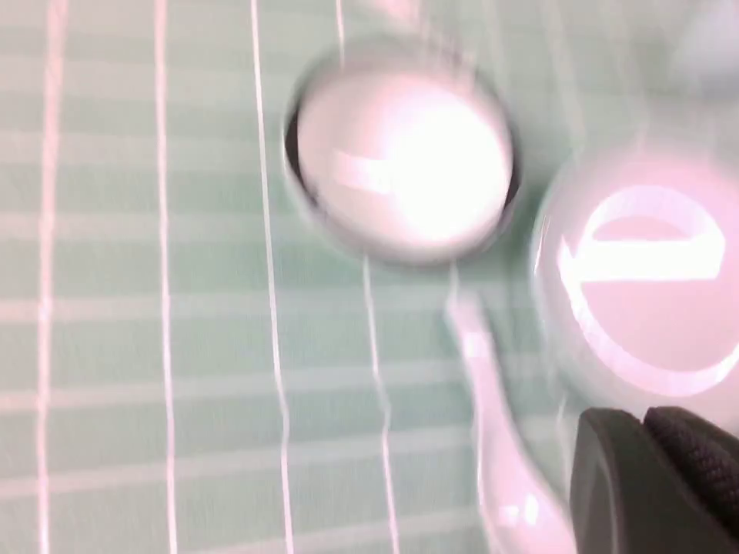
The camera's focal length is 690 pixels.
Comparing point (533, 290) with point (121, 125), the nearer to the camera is point (121, 125).
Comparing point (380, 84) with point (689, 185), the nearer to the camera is point (380, 84).
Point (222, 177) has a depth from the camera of 304 millimetres.
